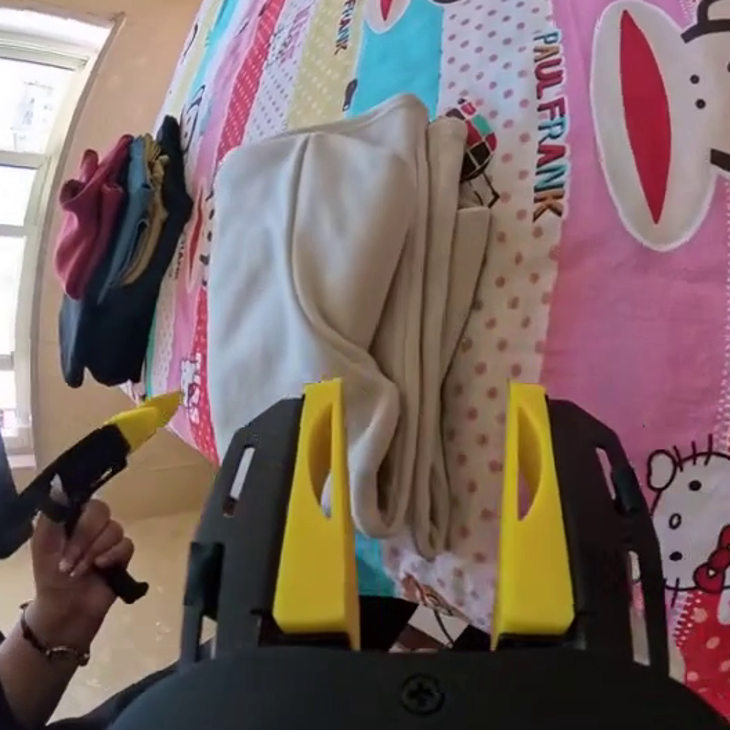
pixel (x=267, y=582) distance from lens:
0.06m
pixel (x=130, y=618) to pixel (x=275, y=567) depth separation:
0.91m
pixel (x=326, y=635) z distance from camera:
0.06m
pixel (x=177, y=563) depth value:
1.33m
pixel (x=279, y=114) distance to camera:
0.44m
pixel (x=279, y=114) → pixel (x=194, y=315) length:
0.32m
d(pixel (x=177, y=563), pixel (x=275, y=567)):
1.64m
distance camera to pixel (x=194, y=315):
0.58m
